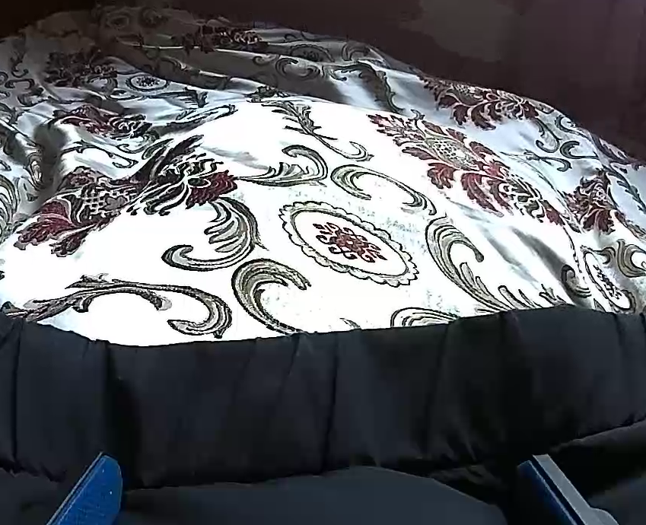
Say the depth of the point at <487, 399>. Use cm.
13.9
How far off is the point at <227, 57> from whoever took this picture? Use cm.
70.9
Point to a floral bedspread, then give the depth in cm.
<348, 223>, 27.5 centimetres
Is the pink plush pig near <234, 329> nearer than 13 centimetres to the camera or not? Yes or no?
Not in view.
